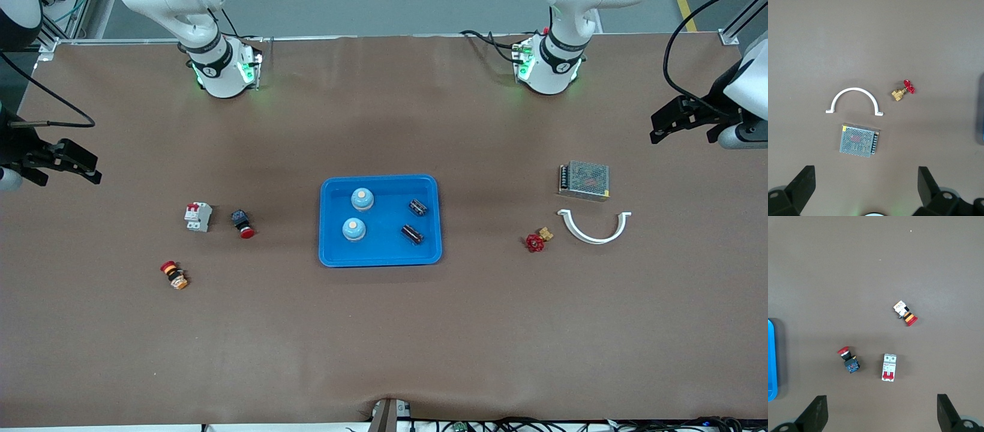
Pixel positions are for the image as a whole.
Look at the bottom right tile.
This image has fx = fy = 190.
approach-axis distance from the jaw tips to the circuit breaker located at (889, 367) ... 35.7 centimetres
